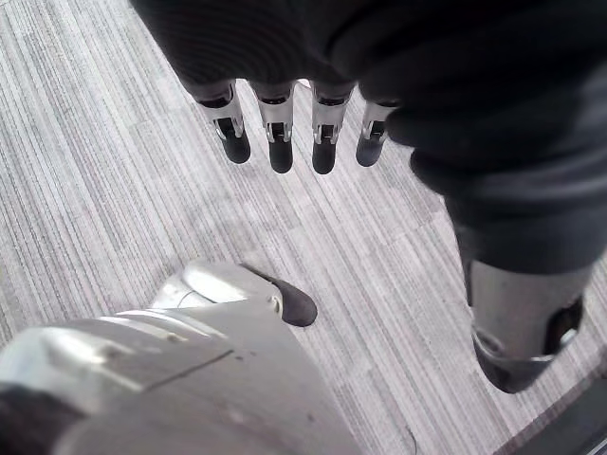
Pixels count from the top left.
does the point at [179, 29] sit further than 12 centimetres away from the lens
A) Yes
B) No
B)
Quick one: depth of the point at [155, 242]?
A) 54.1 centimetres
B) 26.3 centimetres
A)
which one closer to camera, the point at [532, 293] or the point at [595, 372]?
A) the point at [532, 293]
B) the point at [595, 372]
A)
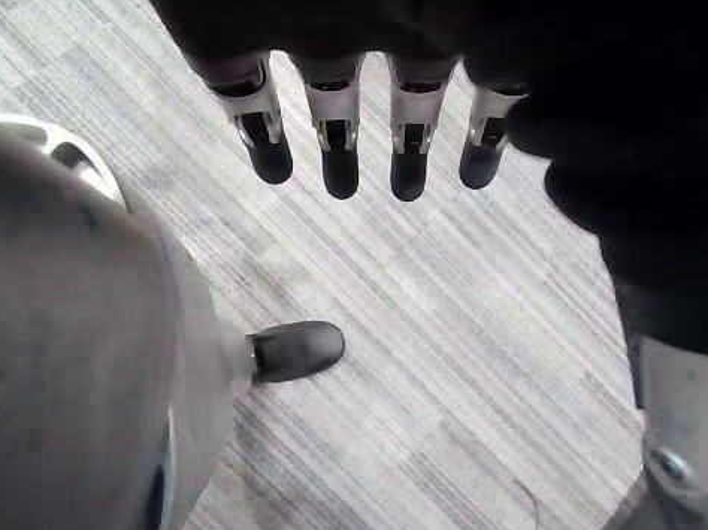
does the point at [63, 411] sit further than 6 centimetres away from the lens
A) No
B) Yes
B)
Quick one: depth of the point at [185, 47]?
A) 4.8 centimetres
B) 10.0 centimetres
B)
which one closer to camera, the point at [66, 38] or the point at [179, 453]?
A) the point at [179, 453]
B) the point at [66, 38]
A)
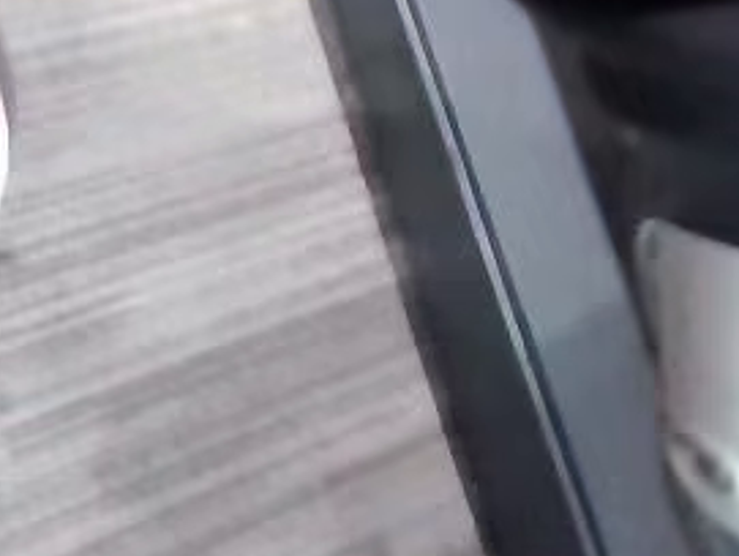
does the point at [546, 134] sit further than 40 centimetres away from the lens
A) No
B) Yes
B)
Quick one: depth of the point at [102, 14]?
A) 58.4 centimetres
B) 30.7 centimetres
A)
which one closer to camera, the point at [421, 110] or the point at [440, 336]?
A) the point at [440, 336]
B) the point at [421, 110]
B)
